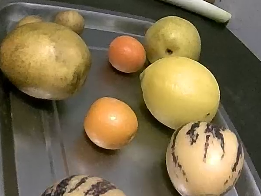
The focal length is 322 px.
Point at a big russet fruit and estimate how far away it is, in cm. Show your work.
Pixel: (44, 60)
Edge pixels: (32, 96), (55, 23)
Span in pixels = √((55 − 32)² + (96 − 23)²) = 77 px
Actual span ≈ 5.1 cm
Distance from the camera = focal length × actual span / span in pixels = 322 × 5.1 / 77 = 21.3 cm
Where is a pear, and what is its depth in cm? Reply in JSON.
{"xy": [172, 39], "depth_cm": 26.6}
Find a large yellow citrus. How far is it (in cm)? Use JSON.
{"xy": [180, 92], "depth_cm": 22.5}
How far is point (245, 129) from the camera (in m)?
0.299
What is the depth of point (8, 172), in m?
0.186
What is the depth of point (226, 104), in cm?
31.3
